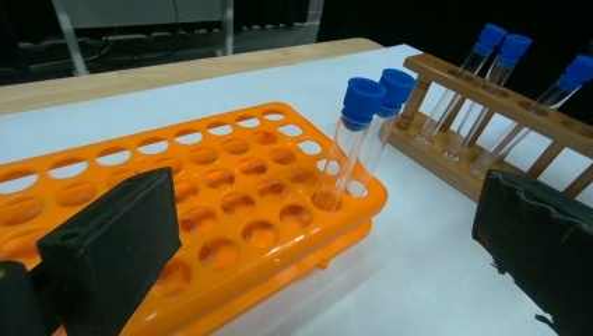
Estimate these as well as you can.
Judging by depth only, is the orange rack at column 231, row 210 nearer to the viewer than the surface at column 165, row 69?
yes
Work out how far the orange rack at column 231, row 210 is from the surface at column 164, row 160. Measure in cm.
Straight-line distance, the orange rack at column 231, row 210 to the surface at column 164, row 160: 5.6 centimeters.
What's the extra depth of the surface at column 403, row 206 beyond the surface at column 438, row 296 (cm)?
Depth-wise, the surface at column 403, row 206 exceeds the surface at column 438, row 296 by 5.6 centimeters.
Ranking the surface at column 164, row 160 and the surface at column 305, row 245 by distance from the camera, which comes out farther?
Out of the surface at column 164, row 160 and the surface at column 305, row 245, the one further from the camera is the surface at column 164, row 160.
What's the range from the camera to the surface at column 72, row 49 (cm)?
From the lens, the surface at column 72, row 49 is about 130.5 centimeters away.
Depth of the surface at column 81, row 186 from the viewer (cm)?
The camera depth at the surface at column 81, row 186 is 15.7 centimeters.
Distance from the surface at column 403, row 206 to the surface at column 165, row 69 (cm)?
Straight-line distance, the surface at column 165, row 69 to the surface at column 403, row 206: 34.8 centimeters.
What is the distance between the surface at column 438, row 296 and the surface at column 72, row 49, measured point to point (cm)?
The distance from the surface at column 438, row 296 to the surface at column 72, row 49 is 165.0 centimeters.
